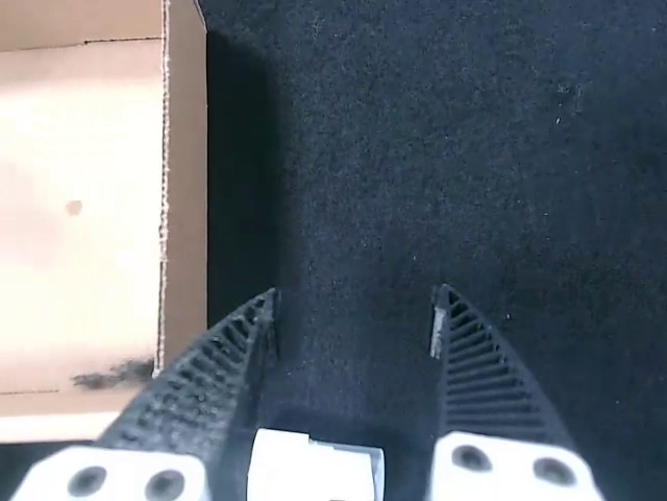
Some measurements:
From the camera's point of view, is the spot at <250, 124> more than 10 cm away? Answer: Yes.
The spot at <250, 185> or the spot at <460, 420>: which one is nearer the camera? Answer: The spot at <460, 420>, I think.
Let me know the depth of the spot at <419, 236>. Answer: Its depth is about 17.4 cm.
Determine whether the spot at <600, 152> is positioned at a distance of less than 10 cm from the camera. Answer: No.
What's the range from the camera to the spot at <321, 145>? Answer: It's 18.3 cm away.
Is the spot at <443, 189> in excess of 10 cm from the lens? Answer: Yes.
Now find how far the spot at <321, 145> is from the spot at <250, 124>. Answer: The distance is about 3.0 cm.
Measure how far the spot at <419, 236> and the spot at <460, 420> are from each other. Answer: Somewhere around 9.4 cm.
